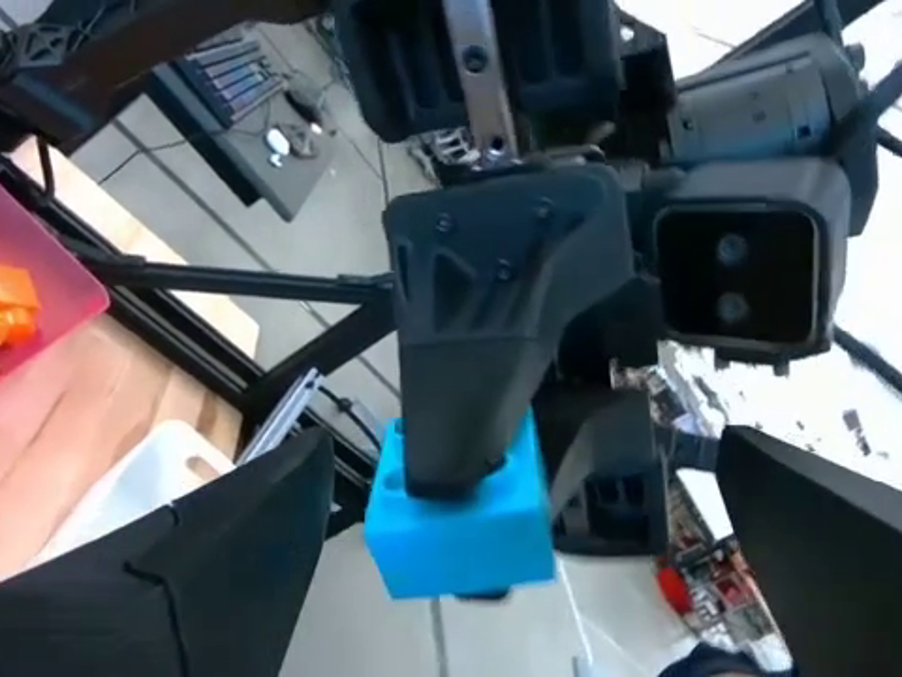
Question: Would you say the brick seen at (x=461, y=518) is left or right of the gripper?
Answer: left

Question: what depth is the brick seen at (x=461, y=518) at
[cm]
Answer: roughly 10.3 cm

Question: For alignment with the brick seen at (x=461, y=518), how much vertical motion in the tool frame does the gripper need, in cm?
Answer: down 0.7 cm

